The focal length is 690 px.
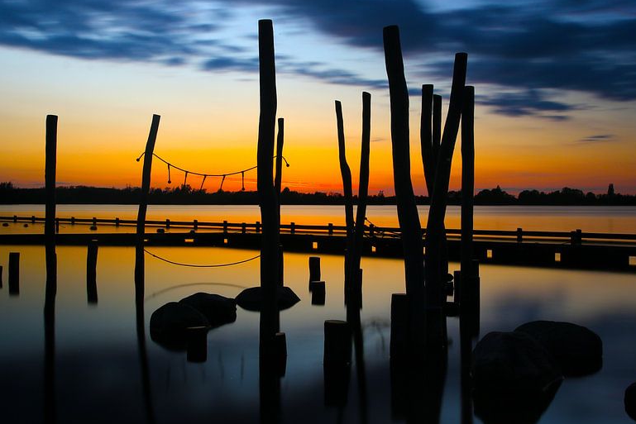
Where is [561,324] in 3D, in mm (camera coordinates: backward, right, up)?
(-10056, 3568, -1645)

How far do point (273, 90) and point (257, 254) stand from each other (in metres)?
21.6

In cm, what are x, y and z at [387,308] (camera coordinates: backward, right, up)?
(-1614, 163, -227)

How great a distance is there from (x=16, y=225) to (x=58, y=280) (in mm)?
38718

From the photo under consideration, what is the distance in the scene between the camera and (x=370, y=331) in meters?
13.2

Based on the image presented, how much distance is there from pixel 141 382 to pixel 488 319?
26.7 ft

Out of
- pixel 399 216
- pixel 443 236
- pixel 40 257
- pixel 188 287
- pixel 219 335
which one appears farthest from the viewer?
pixel 40 257

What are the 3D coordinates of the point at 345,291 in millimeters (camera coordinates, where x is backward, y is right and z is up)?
(-16973, 673, -1955)

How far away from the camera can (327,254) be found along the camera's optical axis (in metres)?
30.3

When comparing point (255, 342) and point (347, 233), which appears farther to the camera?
point (347, 233)

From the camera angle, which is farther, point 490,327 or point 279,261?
point 279,261

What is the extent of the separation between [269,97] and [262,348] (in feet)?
11.4

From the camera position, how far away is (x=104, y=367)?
33.7 feet

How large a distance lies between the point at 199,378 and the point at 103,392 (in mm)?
1295

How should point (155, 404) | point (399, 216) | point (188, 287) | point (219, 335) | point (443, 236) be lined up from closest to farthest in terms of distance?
point (155, 404)
point (399, 216)
point (219, 335)
point (443, 236)
point (188, 287)

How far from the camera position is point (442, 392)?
881 cm

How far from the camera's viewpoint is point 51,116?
1590cm

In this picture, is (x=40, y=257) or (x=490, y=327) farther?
(x=40, y=257)

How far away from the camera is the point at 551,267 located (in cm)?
2452

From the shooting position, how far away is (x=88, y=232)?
4514 cm

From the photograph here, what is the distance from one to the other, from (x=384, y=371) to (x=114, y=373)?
12.7ft

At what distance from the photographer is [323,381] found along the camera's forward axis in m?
9.24

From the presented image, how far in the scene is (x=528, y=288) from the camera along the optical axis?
19.6 meters
